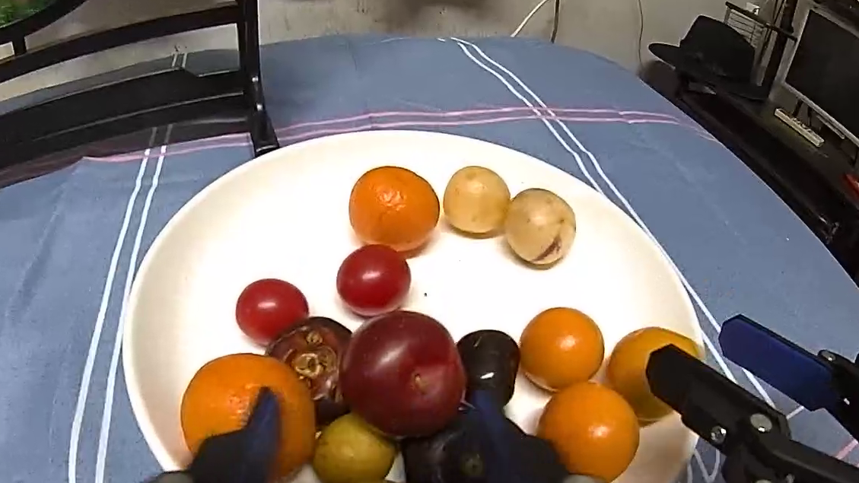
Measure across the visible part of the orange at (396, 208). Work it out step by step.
Actual size ~ 4.5 cm
Endpoints: (350, 196), (438, 219)
Size in the image = sqrt((438 - 350)**2 + (219 - 196)**2) = 91 px
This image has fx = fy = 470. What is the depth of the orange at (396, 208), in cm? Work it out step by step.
Distance = focal length * actual size / size in the image = 470 * 4.5 / 91 = 23.2 cm
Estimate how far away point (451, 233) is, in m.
0.25
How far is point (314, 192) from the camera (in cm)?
25.7
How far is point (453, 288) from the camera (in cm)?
22.7
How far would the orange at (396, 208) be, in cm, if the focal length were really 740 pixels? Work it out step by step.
Distance = focal length * actual size / size in the image = 740 * 4.5 / 91 = 36.6 cm
